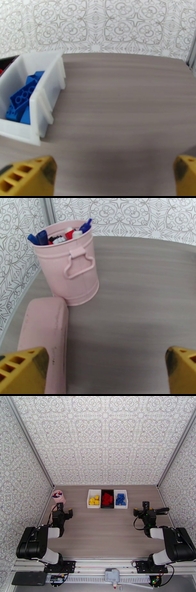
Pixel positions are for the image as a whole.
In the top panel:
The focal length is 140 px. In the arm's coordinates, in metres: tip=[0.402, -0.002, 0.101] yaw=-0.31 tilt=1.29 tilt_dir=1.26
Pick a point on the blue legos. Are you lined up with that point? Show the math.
Blue legos: pixel (20, 100)
Where the gripper would land if lowered vertically: (116, 185)
Error right in the image ≈ -0.180 m
Error up in the image ≈ 0.115 m
Image right, in the arm's axes = (cos(yaw), sin(yaw)) = (cos(-0.31), sin(-0.31)) = (0.952, -0.305)
Image up, in the arm's axes = (-sin(yaw), cos(yaw)) = (0.305, 0.952)
Move = error right × image right + error up × image up = -0.180 × (0.952, -0.305) + 0.115 × (0.305, 0.952) = (-0.136, 0.164) m
New position = tip + move = (0.402, -0.002) + (-0.136, 0.164) = (0.266, 0.162) m
Distance to move = √((-0.136)² + 0.164²) = 0.213 m
Lined up (within 0.02 m)? 0.213 ≥ 0.02, so no
